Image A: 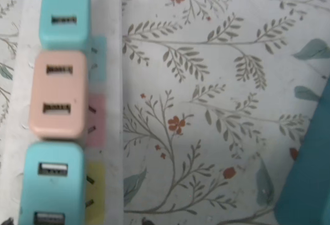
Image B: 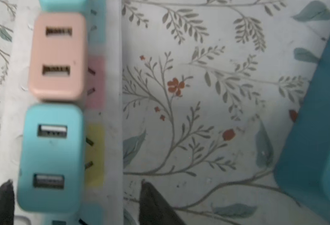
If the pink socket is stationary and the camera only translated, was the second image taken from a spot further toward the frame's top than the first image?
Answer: No.
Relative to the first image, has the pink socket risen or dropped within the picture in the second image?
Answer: Risen.
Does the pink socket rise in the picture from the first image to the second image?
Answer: Yes.
